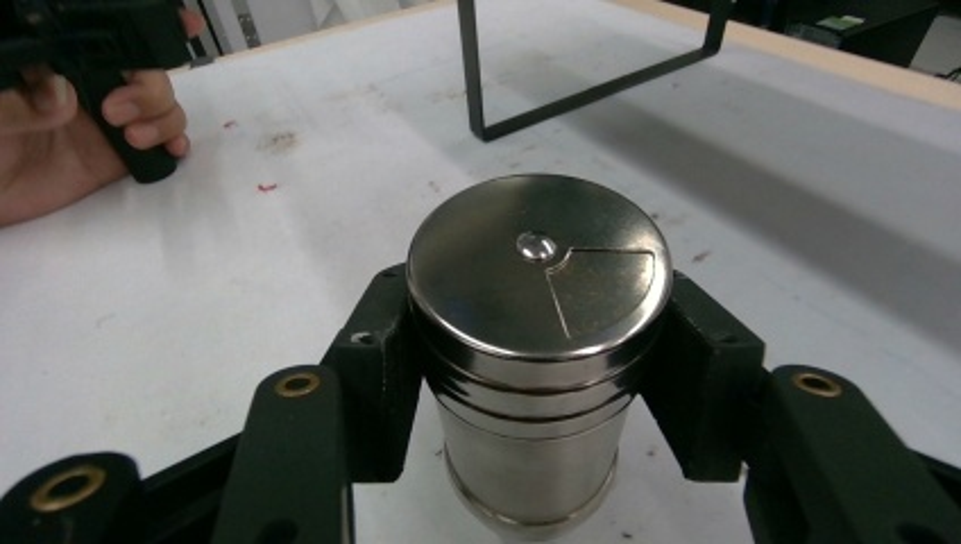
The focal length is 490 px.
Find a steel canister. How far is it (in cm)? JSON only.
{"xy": [538, 261], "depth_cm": 7.7}
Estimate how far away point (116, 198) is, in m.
0.282
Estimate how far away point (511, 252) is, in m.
0.079
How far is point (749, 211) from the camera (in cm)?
23.2
